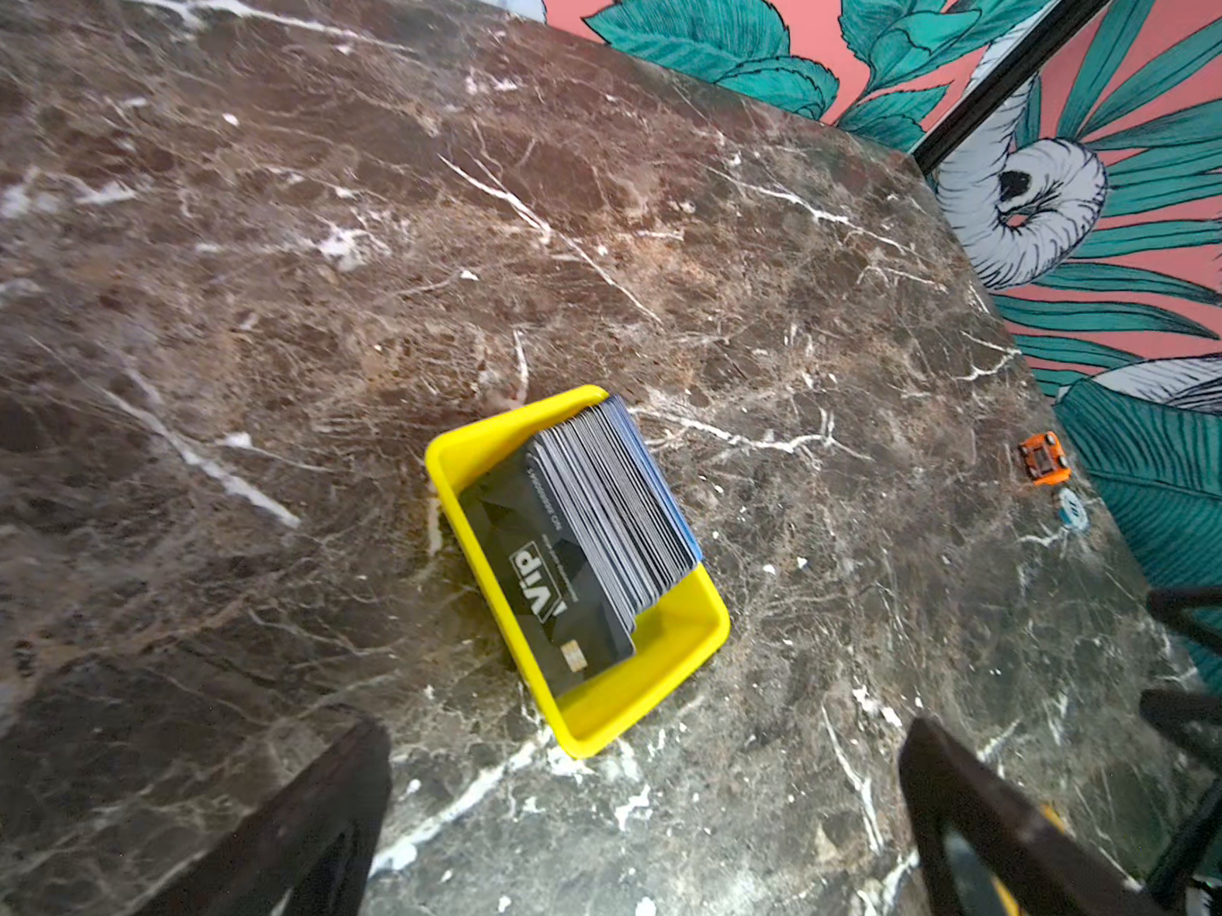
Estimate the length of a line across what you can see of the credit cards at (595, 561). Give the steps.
Physical size ≈ 8.8 cm
Endpoints: (532, 438), (633, 633)
Size in pixels = √((633 − 532)² + (633 − 438)²) = 220 px
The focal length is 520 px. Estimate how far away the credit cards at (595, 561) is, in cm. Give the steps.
Distance = focal length × physical size / size in pixels = 520 × 8.8 / 220 = 20.8 cm
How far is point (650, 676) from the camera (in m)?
0.23
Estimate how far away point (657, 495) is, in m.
0.25
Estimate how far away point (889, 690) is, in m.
0.33
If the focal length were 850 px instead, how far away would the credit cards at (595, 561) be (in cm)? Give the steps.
Distance = focal length × physical size / size in pixels = 850 × 8.8 / 220 = 34.0 cm
